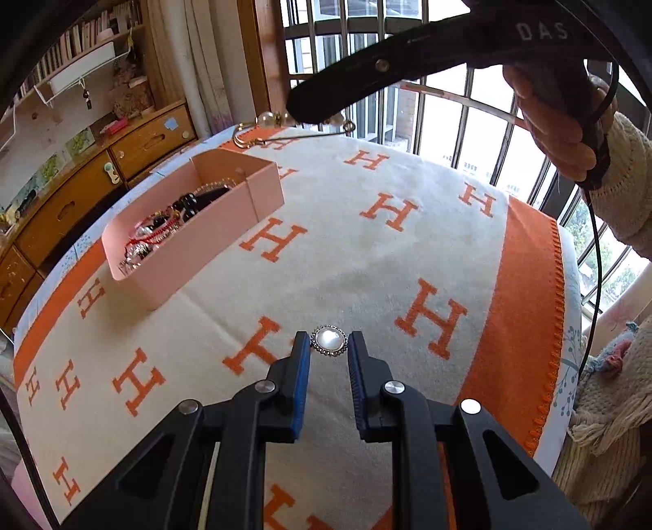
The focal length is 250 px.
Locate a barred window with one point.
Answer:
(448, 105)

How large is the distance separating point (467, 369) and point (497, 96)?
59.7 cm

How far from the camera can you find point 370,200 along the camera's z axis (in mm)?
245

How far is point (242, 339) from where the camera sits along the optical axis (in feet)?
0.54

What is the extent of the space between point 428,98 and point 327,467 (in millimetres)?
716

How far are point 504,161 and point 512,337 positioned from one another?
54.1cm

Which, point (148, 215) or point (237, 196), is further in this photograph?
point (148, 215)

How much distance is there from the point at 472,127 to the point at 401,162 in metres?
0.37

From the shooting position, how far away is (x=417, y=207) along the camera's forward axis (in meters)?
0.24

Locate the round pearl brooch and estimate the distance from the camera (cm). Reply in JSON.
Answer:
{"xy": [329, 340], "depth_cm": 12.6}

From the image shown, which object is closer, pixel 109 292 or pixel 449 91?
pixel 109 292

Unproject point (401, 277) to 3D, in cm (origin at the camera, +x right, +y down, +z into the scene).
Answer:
(5.9, 0.0, 18.6)

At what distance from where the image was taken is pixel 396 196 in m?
0.25

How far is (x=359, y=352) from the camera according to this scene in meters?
0.10

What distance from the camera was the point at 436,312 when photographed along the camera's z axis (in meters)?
0.17

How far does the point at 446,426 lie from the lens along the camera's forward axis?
0.06 m

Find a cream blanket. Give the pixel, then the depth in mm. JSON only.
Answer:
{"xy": [366, 260], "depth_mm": 198}

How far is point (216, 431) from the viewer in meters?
0.06

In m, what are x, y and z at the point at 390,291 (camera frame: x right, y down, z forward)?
(0.048, 0.011, 0.180)

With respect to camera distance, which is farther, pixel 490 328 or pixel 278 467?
pixel 490 328
